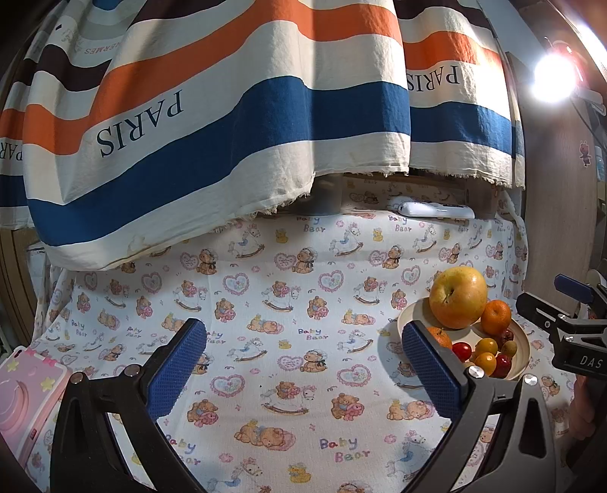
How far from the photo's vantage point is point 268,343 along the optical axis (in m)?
0.273

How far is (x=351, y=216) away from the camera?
31.0 centimetres

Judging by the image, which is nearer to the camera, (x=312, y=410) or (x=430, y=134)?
(x=312, y=410)

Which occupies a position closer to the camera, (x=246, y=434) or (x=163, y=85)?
(x=246, y=434)

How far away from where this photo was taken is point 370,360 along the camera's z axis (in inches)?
9.34

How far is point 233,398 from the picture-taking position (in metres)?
0.184

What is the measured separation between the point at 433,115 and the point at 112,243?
0.499 meters

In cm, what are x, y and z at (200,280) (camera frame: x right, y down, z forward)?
(-14.1, 3.8, 29.9)

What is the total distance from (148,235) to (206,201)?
0.081 m

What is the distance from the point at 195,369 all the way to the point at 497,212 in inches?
25.24

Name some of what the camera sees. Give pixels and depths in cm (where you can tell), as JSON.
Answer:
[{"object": "plate", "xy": [524, 351]}, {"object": "apple", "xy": [458, 297], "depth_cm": 23.9}]

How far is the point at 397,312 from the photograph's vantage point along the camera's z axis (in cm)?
32.9

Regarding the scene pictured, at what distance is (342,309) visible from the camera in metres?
0.329

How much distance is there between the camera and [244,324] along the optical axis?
0.303 meters

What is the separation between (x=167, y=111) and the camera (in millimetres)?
199

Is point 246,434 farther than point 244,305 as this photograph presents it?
No

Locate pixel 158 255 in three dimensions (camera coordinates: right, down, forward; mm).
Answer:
(-202, 3, 282)

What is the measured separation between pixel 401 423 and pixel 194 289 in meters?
0.299
